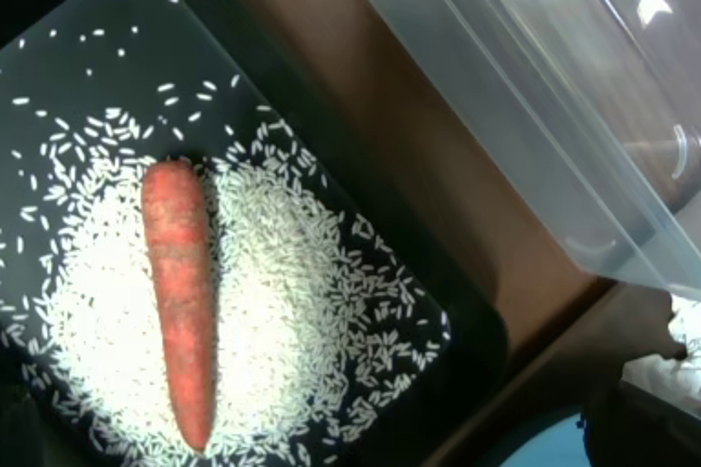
Where's the carrot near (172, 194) relative to the claw, left or right?
Answer: left
How far is the carrot from where the picture was taken (centimetres)? Number only.
Answer: 25.3
